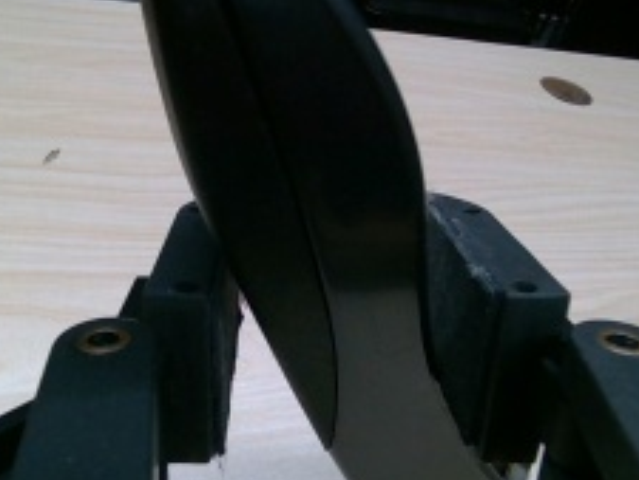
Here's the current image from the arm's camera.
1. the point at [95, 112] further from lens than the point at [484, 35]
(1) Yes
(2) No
2
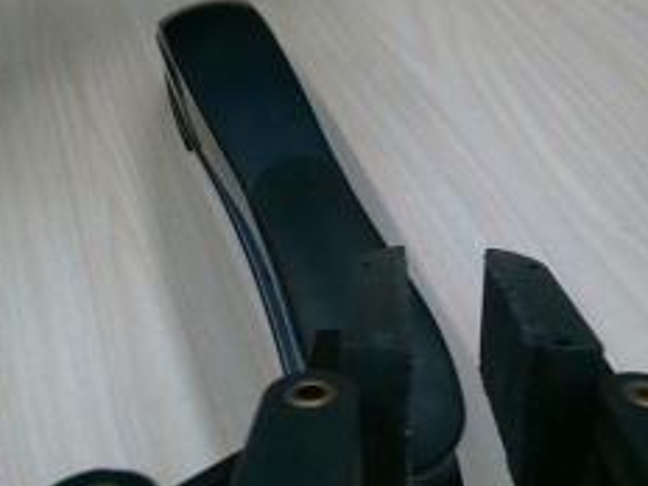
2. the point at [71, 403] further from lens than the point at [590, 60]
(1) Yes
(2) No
2
